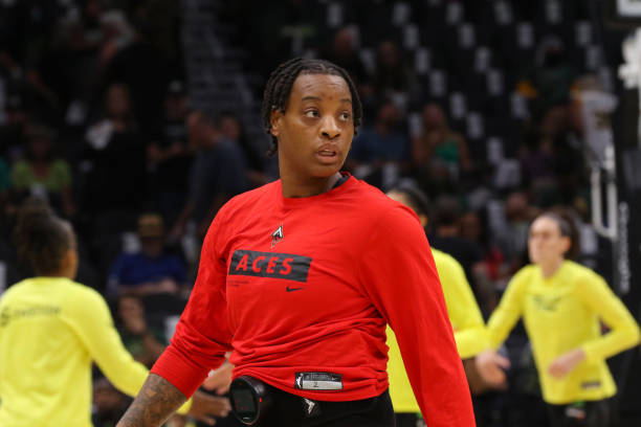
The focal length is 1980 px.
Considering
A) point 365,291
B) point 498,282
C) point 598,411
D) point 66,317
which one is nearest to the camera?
point 365,291

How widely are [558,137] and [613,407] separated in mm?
9497

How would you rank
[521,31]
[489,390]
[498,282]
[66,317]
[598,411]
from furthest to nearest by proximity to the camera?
[521,31] > [498,282] > [489,390] > [598,411] > [66,317]

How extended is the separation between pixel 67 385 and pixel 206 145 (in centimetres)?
985

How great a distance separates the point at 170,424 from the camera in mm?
12437

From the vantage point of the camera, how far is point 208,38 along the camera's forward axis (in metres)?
25.5

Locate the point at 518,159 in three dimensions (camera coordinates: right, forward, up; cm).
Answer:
(234, 2337, 64)

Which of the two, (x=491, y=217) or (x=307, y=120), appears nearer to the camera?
(x=307, y=120)

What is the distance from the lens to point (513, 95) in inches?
1052

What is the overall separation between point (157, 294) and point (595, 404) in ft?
13.6

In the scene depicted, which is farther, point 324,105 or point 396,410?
point 396,410

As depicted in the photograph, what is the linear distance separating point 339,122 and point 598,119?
53.1 ft

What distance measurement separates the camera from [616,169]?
15.2 meters

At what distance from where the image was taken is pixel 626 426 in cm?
1441

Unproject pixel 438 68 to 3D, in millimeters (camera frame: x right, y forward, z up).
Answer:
(1616, 27203, 1990)

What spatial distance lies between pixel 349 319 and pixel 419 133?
62.6ft

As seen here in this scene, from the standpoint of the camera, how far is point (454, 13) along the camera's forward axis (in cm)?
2852

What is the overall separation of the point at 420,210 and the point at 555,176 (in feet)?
43.1

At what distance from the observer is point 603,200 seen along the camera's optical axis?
68.9 ft

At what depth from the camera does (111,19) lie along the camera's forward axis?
2178cm

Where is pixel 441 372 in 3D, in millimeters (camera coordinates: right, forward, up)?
(295, 4836, -387)

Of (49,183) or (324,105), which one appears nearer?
(324,105)

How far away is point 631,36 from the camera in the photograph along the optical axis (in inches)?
600
